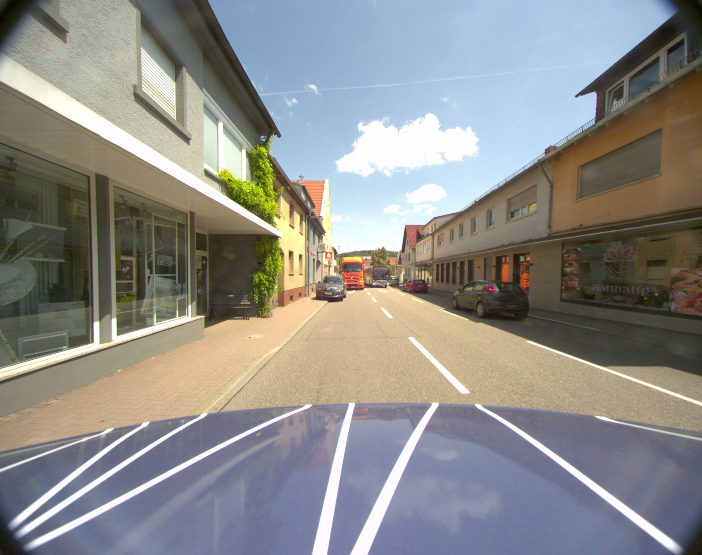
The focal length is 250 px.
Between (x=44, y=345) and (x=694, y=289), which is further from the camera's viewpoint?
(x=694, y=289)

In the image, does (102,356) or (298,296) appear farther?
(298,296)

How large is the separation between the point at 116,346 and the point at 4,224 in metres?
2.00

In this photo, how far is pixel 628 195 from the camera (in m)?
7.79

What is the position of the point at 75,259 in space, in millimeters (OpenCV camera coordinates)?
(-4117, -310, 3672)

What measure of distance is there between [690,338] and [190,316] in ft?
40.5

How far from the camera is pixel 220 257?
871 cm

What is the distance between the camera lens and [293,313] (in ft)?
36.6

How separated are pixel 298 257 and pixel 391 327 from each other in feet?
29.7

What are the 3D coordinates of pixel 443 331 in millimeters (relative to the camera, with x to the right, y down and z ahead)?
(2734, 1536, 7412)

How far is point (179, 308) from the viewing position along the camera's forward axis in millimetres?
5318

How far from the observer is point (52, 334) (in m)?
3.22

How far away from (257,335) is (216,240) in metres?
4.01

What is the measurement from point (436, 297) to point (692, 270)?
47.7ft

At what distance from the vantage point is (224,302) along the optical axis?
843 cm

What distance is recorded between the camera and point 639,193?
7466 mm

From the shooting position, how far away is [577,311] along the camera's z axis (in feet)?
31.0

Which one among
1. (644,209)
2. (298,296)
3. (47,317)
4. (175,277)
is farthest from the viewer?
(298,296)

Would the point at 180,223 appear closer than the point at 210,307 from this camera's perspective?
Yes

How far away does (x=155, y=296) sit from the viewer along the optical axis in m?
4.98

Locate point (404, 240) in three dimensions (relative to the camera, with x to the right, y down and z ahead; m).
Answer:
(10.99, -8.46, 52.09)

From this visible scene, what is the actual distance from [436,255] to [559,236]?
62.3 ft

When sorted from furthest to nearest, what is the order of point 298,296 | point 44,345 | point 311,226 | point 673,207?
point 311,226 > point 298,296 > point 673,207 > point 44,345
